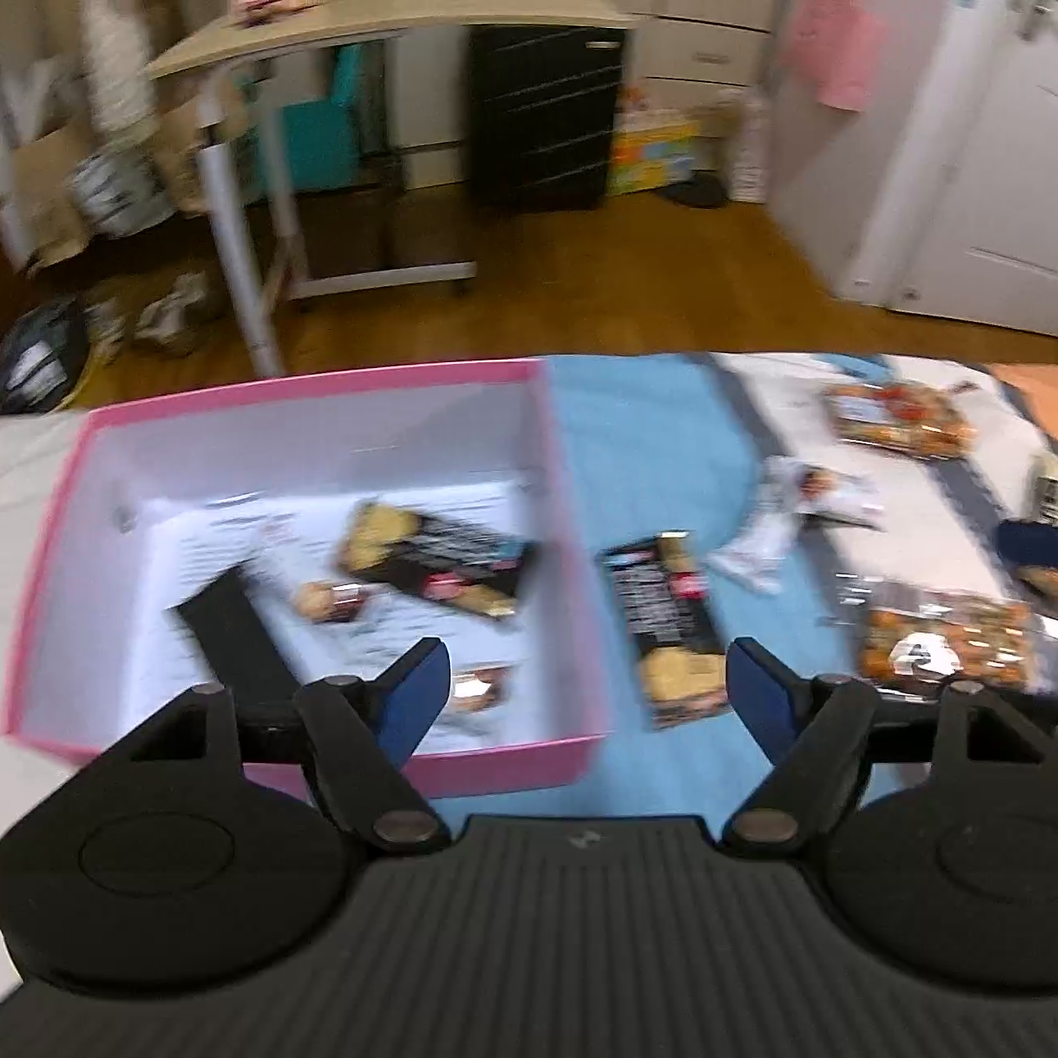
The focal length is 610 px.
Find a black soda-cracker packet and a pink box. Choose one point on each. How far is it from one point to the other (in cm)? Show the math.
Black soda-cracker packet: at (657, 578), depth ≈ 37.2 cm
Pink box: at (165, 486), depth ≈ 34.7 cm
Difference across the image ≈ 33.5 cm
Depth difference = 37.2 - 34.7 = 2.5 cm
Distance = sqrt(difference across the image^2 + depth difference^2) = sqrt(33.5^2 + 2.5^2) = 33.6 cm
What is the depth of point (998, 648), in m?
0.340
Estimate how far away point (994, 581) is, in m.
0.396
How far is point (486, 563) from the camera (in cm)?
36.0
